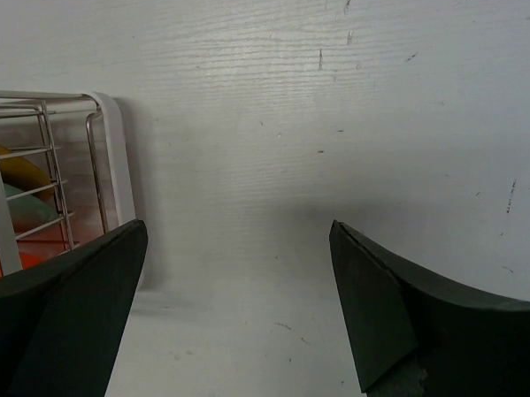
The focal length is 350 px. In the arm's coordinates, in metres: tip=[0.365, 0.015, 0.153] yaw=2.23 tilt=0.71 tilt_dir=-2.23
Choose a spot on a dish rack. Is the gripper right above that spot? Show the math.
Dish rack: pixel (72, 132)
Going straight down, the gripper lands at: (280, 177)
Error right in the image ≈ -0.173 m
Error up in the image ≈ 0.034 m
Image right, in the arm's axes = (cos(yaw), sin(yaw)) = (cos(2.23), sin(2.23)) = (-0.612, 0.790)
Image up, in the arm's axes = (-sin(yaw), cos(yaw)) = (-0.790, -0.612)
Move = error right × image right + error up × image up = -0.173 × (-0.612, 0.790) + 0.034 × (-0.790, -0.612) = (0.079, -0.157) m
Target = tip + move = (0.365, 0.015) + (0.079, -0.157) = (0.444, -0.142) m
Distance to move = √(0.079² + (-0.157)²) = 0.176 m
Lined up (within 0.02 m)? 0.176 ≥ 0.02, so no
